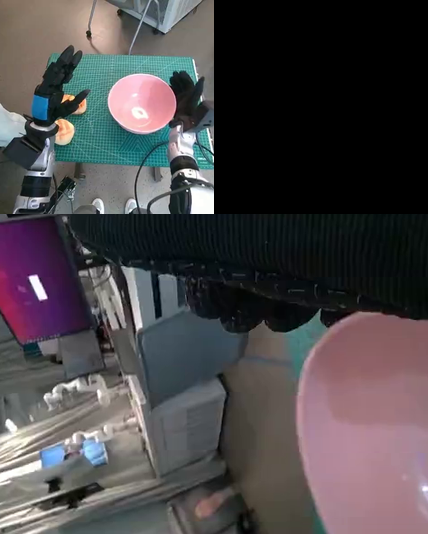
<question>what is distance of the surface at <402, 403> to the camera
Give it in m. Round it.</question>
<answer>About 0.23 m.</answer>
<question>If I'm looking through this camera, how far away is the surface at <384, 413> (m)? Round it.</question>
<answer>About 0.24 m.</answer>
<question>How far away from the viewer does the surface at <415, 402> sit (m)? Round it.</question>
<answer>About 0.23 m.</answer>
<question>Let me know whether the surface at <321, 450> is farther from the camera than 0.46 m. Return a boolean.</question>
<answer>False</answer>
<question>How far into the scene is the surface at <365, 367>, counting from the camera (m)? Round it.</question>
<answer>About 0.22 m.</answer>
<question>Under 0.5 m from the camera, the surface at <315, 435>? Return a boolean.</question>
<answer>True</answer>
<question>Less than 0.12 m from the camera: is that where the surface at <351, 524> is? Return a boolean.</question>
<answer>False</answer>
